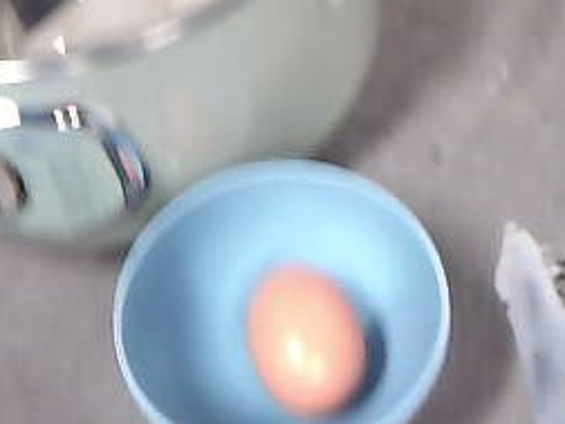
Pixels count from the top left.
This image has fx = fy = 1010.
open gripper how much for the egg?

Approximately 0.043 m.

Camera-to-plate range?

Approximately 0.396 m.

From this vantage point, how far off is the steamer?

Approximately 0.354 m.

